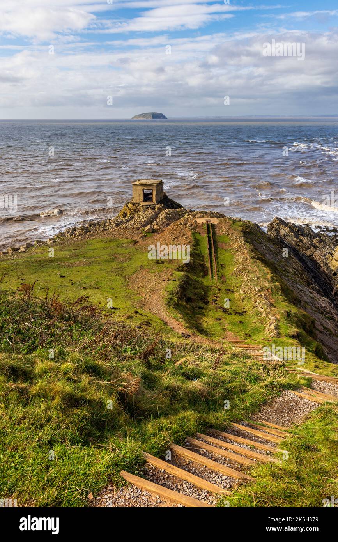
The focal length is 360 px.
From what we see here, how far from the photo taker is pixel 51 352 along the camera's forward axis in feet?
29.6

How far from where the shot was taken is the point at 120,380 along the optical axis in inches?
328

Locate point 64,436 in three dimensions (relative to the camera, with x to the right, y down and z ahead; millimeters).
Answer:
(-1886, 2999, 6492)

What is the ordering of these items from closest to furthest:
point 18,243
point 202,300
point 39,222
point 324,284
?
point 202,300
point 324,284
point 18,243
point 39,222

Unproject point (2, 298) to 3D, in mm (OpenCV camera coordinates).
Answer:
(-5595, 939, 12070)

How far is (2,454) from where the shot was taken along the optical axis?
583 centimetres

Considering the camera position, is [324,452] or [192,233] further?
[192,233]

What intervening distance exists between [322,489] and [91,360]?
5608 mm

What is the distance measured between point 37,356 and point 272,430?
5.78 metres

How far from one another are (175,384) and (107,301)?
8799 millimetres

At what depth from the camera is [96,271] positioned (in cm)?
2152

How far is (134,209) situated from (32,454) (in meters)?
27.7

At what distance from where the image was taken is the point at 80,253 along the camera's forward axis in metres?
24.8

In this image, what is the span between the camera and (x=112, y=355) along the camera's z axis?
996cm

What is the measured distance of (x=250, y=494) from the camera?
5457mm

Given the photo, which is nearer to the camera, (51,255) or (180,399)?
(180,399)

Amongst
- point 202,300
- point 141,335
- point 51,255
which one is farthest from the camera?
point 51,255

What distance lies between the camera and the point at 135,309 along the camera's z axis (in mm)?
16719

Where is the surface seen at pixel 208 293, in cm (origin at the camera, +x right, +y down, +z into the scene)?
(218, 123, 1967)

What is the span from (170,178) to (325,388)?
62.0 metres

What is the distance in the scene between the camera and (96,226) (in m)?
30.7

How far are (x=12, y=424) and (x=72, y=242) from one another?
2226cm

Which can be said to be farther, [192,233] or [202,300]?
[192,233]
